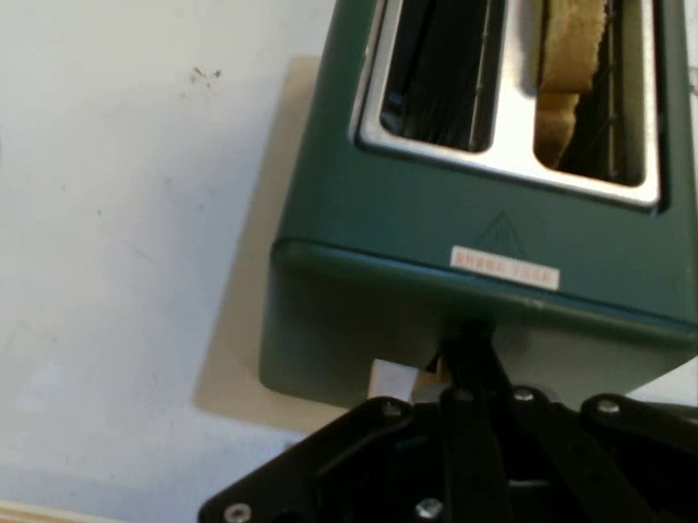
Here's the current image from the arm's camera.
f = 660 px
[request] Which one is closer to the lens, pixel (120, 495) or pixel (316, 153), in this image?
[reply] Pixel (316, 153) is the nearer one.
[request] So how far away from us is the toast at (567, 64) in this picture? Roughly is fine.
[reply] Close to 0.19 m.
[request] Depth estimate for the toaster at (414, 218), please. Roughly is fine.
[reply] Looks like 0.18 m.
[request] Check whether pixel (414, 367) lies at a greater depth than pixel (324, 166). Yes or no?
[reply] Yes
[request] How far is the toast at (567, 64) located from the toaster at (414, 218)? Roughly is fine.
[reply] roughly 0.07 m
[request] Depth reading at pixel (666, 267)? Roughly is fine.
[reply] Roughly 0.18 m from the viewpoint.
